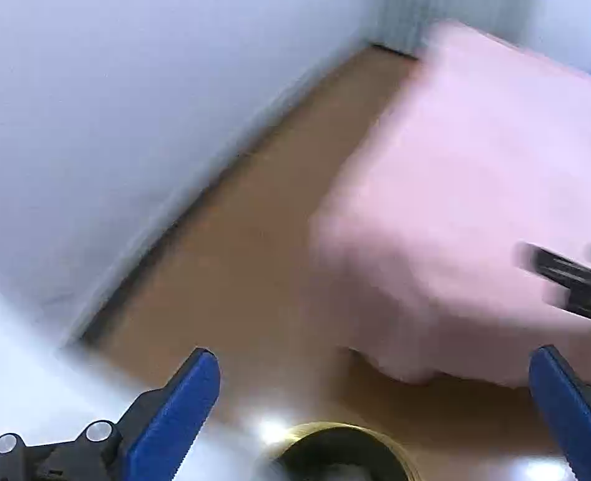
### So which is further, the spot at pixel (x=248, y=225) or the spot at pixel (x=202, y=298)?
A. the spot at pixel (x=248, y=225) B. the spot at pixel (x=202, y=298)
A

### From the camera's viewpoint, is the spot at pixel (x=230, y=406) closer in than the spot at pixel (x=302, y=275)?
A. No B. Yes
B

### what depth is the spot at pixel (x=113, y=29) at
A. 17 in B. 28 in C. 10 in
B

